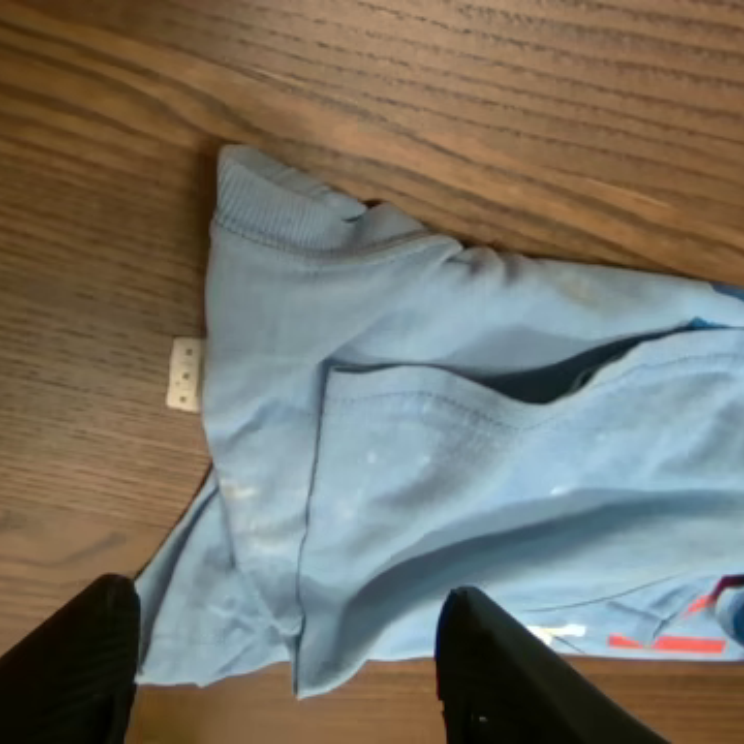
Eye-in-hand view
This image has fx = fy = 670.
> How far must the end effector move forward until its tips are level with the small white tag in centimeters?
12.3 centimeters.
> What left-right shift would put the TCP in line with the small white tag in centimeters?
Left 3.5 centimeters.
